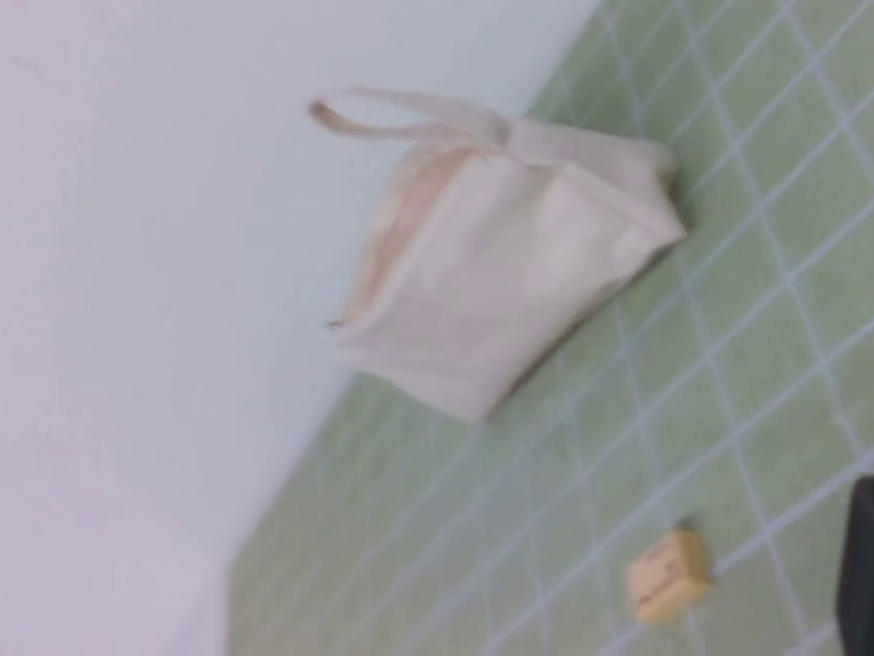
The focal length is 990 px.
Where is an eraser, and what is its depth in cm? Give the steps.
Position in the image: (666, 576)
Edges: (647, 549), (692, 602)
Size in pixels = sqrt((692 - 647)**2 + (602 - 549)**2) = 70 px
Real size ~ 2.8 cm
Depth = focal length * real size / size in pixels = 990 * 2.8 / 70 = 39.6 cm
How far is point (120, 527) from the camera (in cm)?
88.7
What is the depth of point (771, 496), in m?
0.354
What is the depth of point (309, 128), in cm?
62.7
